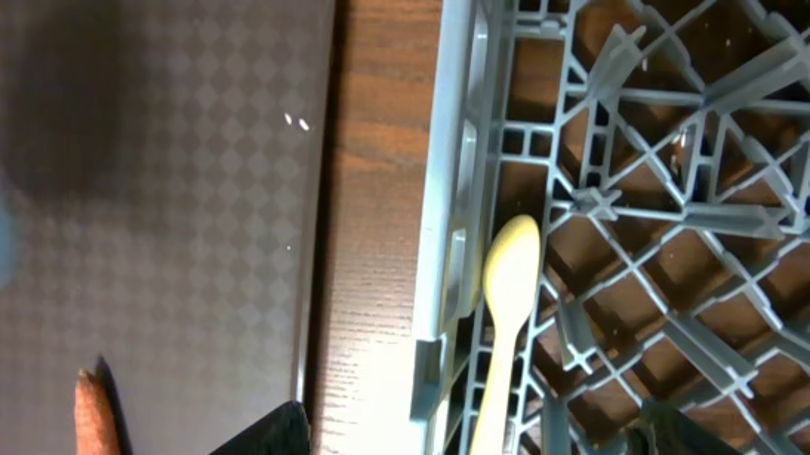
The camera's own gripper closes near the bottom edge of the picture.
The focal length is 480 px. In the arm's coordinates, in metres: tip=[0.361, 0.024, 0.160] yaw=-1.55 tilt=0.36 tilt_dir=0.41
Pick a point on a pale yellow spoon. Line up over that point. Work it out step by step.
Pale yellow spoon: pixel (513, 261)
Where the gripper would land: (505, 313)
Offset right in the image ≈ 0.004 m
Offset up in the image ≈ 0.025 m
Image right, in the arm's axes = (cos(yaw), sin(yaw)) = (cos(-1.55), sin(-1.55)) = (0.021, -1.000)
Image up, in the arm's axes = (-sin(yaw), cos(yaw)) = (1.000, 0.021)
Move = offset right × image right + offset up × image up = 0.004 × (0.021, -1.000) + 0.025 × (1.000, 0.021) = (0.025, -0.003) m
Goal = tip + move = (0.361, 0.024) + (0.025, -0.003) = (0.386, 0.021) m
Distance to move = √(0.025² + (-0.003)²) = 0.025 m
Lined up before moving (within 0.02 m)? 0.025 ≥ 0.02, so no
